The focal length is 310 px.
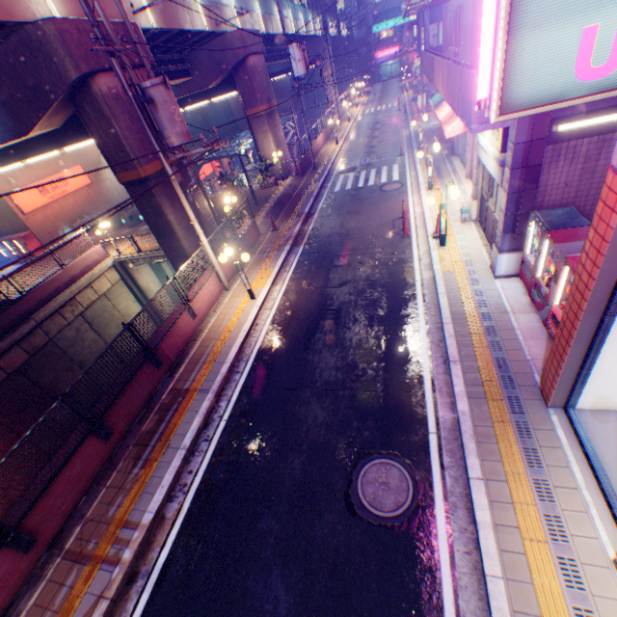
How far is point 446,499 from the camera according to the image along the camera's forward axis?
18.4ft

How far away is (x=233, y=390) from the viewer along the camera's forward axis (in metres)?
8.95

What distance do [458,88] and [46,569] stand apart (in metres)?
14.9

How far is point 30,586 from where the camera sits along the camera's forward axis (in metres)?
6.00

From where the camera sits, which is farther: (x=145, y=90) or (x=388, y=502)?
(x=145, y=90)

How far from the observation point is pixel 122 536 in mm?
6336

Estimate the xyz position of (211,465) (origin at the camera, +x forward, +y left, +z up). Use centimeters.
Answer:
(731, 230, -371)

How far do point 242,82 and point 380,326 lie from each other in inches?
816

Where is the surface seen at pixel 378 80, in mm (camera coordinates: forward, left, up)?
(70562, -15987, 52150)

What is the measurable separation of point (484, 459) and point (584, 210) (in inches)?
274

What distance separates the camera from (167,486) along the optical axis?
6945mm

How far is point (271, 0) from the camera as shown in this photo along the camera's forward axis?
26156mm

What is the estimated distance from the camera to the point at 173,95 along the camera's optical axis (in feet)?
28.8

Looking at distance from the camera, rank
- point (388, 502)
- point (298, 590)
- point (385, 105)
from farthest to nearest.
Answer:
1. point (385, 105)
2. point (388, 502)
3. point (298, 590)

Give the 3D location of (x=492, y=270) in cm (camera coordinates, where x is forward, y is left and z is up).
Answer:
(973, -579, 120)

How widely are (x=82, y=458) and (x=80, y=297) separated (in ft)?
45.4

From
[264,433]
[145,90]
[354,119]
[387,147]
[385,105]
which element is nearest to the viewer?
[264,433]

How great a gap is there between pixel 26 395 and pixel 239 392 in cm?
1354

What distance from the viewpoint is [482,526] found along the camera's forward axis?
502 centimetres

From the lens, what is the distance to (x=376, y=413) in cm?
728

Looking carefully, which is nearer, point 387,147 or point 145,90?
point 145,90

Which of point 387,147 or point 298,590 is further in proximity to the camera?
point 387,147

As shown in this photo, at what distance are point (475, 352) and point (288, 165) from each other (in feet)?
76.0
